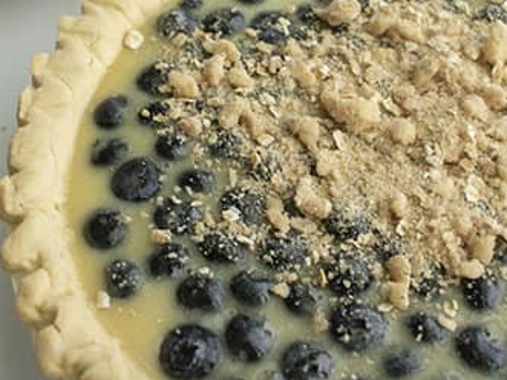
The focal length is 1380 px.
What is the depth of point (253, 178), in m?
0.366
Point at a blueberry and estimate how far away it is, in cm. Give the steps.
Position in the image: (190, 353)
Opposite edges: (160, 362), (221, 343)
Size in the image = √((221 - 160)² + (362 - 343)²) = 64 px
True size ≈ 1.6 cm
Distance from the camera = focal length × true size / size in the image = 1380 × 1.6 / 64 = 34.5 cm
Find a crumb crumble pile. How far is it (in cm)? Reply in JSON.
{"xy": [408, 123], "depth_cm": 37.3}
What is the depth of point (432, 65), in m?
0.384
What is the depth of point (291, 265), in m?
0.350
